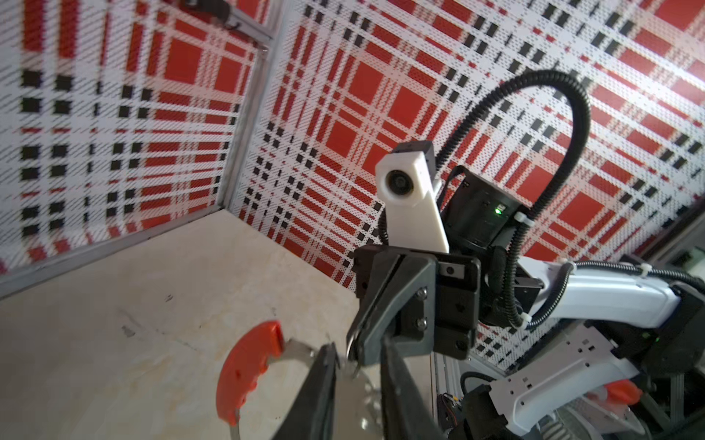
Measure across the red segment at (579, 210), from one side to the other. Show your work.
True size: about 6.5 cm
Edge pixels: (570, 202), (591, 221)
Size in the image = sqrt((591 - 570)^2 + (221 - 202)^2) = 28 px
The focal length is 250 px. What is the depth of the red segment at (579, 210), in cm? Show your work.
Depth = focal length * true size / size in the image = 250 * 6.5 / 28 = 58.0 cm
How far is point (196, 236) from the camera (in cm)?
60.8
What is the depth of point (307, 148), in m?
0.690
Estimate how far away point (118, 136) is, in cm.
43.9
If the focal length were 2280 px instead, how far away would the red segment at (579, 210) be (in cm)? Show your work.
Depth = focal length * true size / size in the image = 2280 * 6.5 / 28 = 529.3 cm
